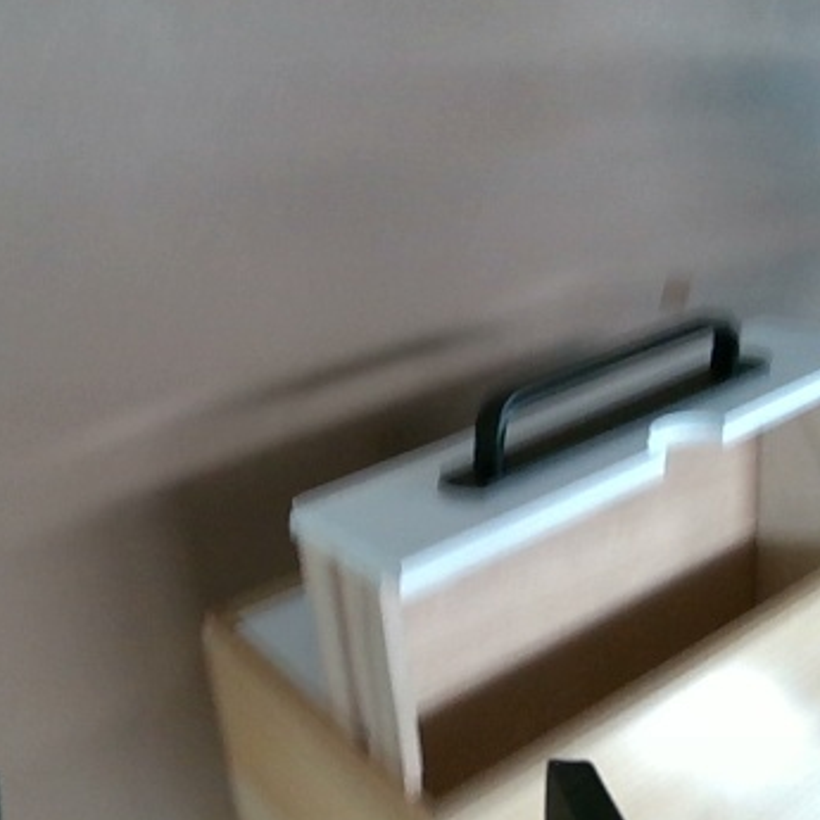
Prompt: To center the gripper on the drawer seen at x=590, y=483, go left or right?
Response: right

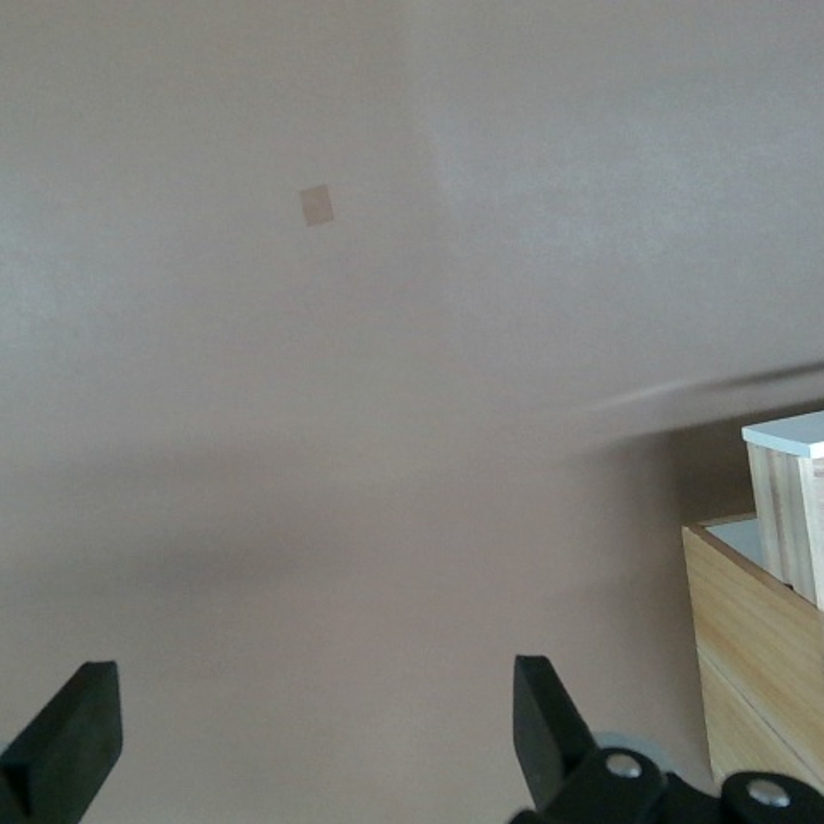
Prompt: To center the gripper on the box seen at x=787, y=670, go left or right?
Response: right

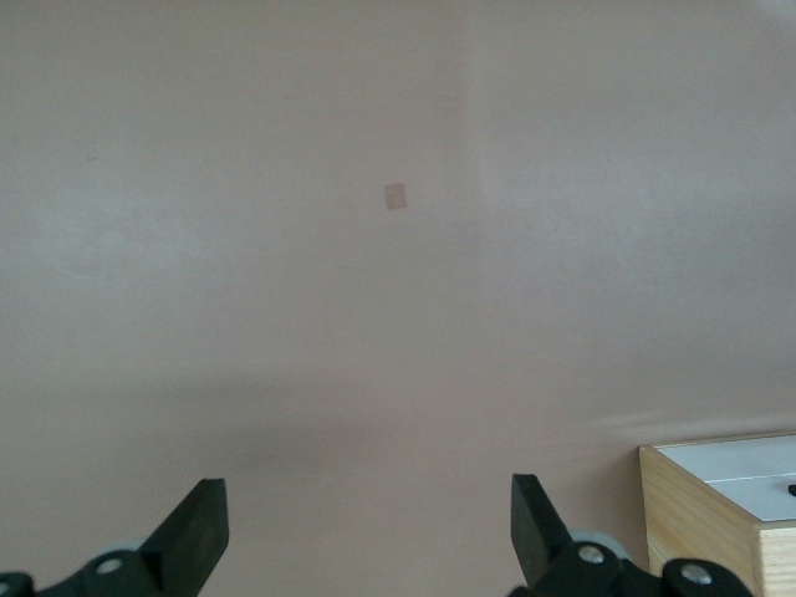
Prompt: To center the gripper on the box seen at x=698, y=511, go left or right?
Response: right

